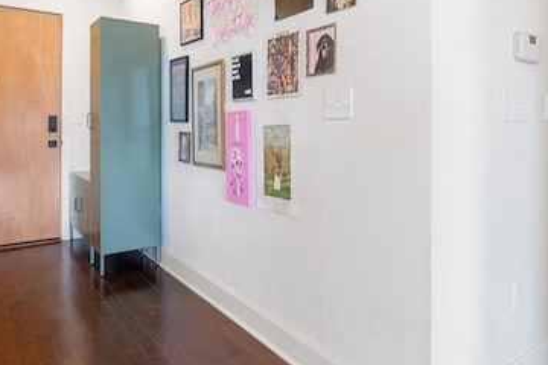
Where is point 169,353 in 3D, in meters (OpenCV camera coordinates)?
(-0.44, 0.75, 2.22)

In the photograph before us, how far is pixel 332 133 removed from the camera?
66.9 inches

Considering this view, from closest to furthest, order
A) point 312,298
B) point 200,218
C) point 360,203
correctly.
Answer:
point 360,203 < point 312,298 < point 200,218

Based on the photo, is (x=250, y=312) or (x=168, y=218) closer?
(x=250, y=312)

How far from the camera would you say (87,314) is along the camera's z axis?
2.74 m

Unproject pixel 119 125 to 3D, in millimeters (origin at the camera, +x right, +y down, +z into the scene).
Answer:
(-1026, -409, 3282)

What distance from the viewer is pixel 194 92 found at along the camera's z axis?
2929 mm

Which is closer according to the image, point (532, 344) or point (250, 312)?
point (532, 344)

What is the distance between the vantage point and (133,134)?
334 centimetres

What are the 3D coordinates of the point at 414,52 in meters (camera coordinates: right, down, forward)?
(0.44, -0.41, 1.31)

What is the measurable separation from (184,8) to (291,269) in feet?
6.36

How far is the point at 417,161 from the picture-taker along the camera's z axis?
134cm

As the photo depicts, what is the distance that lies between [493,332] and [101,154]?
8.69 feet

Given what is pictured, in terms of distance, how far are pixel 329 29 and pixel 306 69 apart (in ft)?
0.70

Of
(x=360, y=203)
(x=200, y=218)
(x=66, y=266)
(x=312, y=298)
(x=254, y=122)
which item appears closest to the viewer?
(x=360, y=203)

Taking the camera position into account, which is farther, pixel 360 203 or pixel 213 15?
pixel 213 15

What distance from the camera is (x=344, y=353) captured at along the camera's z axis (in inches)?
68.5

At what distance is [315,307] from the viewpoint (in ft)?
6.18

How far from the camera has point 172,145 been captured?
329 centimetres

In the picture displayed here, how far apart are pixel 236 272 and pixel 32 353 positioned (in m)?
0.92

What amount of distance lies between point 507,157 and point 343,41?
2.46 feet

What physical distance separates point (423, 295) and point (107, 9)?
4.15m

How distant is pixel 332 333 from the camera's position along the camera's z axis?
1797 millimetres
